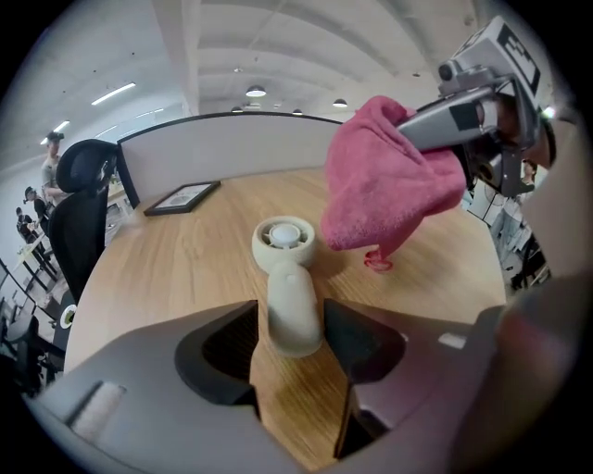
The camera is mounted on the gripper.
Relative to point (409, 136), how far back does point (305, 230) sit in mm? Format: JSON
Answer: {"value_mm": 91}
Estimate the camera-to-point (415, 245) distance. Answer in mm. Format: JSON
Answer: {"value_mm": 199}
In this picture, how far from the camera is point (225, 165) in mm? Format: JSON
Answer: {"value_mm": 487}
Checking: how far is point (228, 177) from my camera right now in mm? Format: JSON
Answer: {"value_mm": 515}
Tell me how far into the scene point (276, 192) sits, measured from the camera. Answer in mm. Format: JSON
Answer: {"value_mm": 374}
